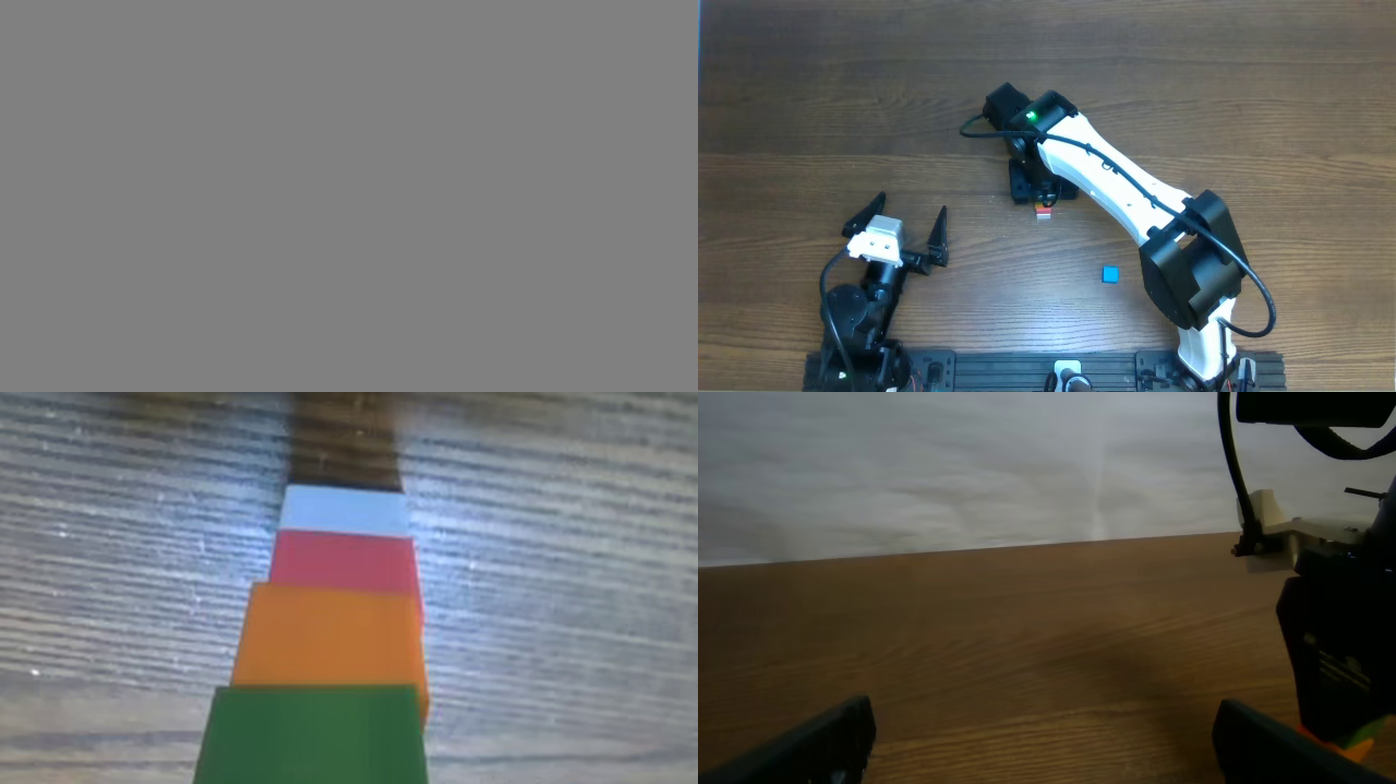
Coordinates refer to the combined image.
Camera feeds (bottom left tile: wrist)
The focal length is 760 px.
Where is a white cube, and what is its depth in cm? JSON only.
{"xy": [346, 511], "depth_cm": 15.4}
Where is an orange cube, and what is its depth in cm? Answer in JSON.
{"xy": [332, 639], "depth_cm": 10.7}
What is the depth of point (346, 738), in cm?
8.7
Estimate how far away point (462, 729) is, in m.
0.199
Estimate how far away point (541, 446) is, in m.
0.160
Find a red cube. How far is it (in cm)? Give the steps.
Pixel: (342, 564)
Endpoints: (277, 546), (416, 577)
Apparent size = √((416 - 277)² + (577 - 546)²) = 142 px
Actual size ≈ 2.5 cm
Depth = focal length · actual size / apparent size = 760 · 2.5 / 142 = 13.4 cm
